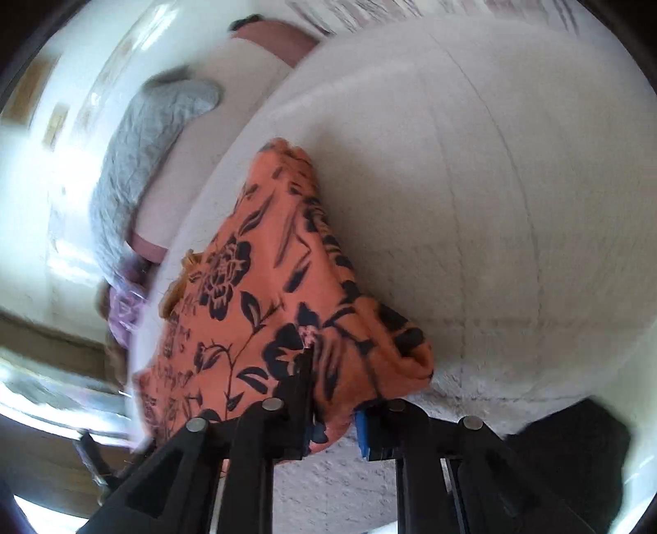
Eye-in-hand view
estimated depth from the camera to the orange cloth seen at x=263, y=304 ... 14 centimetres.
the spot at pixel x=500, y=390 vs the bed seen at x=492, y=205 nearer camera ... The spot at pixel x=500, y=390.
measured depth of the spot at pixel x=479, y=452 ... 5 centimetres.
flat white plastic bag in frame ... NO.
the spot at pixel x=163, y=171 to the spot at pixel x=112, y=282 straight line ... 39 centimetres.
